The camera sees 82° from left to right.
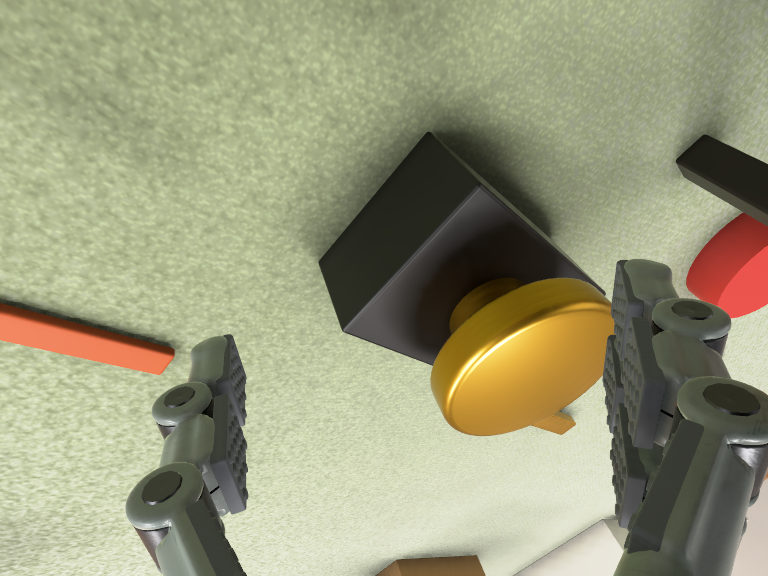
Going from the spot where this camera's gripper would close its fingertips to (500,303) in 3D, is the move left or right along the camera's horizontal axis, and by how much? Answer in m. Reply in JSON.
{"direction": "right", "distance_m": 0.035}

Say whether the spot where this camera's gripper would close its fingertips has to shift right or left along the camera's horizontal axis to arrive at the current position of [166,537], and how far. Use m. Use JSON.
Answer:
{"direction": "left", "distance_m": 0.053}

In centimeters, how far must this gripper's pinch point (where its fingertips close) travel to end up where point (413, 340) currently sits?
8.1

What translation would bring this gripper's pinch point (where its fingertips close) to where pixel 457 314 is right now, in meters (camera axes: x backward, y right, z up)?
(-0.073, 0.025, 0.004)

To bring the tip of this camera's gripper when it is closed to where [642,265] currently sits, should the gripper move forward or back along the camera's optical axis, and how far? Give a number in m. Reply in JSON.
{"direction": "back", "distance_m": 0.023}

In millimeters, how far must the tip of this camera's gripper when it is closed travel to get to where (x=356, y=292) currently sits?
68

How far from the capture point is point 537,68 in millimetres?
210

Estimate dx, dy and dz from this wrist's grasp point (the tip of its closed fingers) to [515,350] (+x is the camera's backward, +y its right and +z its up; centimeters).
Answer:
(-3.1, 4.1, -0.8)

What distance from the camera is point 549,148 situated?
0.799 ft

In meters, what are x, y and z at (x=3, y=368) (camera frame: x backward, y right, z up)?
(-0.224, -0.191, -0.041)

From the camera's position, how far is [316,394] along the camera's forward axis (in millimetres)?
320

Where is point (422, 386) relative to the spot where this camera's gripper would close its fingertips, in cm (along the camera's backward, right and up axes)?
(-21.4, 2.0, -6.2)

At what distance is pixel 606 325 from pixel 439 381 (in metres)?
0.074

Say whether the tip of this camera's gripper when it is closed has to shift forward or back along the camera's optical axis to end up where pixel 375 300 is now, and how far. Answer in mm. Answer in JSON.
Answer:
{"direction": "forward", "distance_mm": 53}

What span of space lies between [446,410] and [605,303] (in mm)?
79

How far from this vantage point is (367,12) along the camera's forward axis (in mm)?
172

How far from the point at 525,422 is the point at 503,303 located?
8.1 centimetres

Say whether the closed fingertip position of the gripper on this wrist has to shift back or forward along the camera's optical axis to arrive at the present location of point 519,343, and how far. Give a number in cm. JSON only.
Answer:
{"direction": "forward", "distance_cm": 2.9}

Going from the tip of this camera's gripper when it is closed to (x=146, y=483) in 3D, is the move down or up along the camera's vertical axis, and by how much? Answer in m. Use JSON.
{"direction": "down", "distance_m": 0.024}

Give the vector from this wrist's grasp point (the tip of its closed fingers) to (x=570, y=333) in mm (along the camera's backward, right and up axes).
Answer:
(-36, 65, -1)
